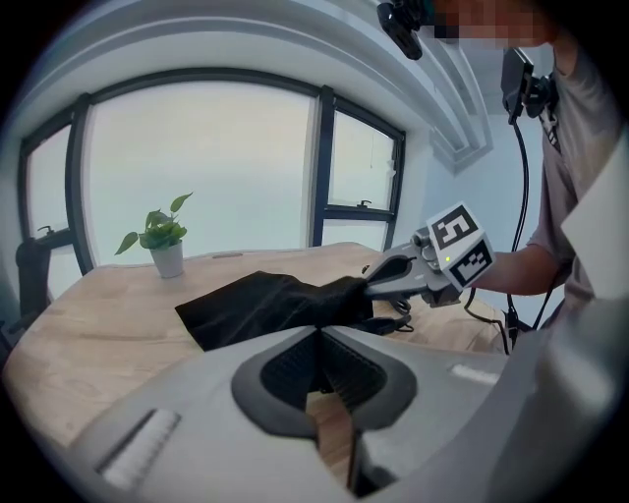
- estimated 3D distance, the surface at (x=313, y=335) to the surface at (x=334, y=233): 108.4 cm.
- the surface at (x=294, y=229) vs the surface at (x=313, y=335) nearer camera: The surface at (x=313, y=335).
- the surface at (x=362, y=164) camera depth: 107.5 cm.
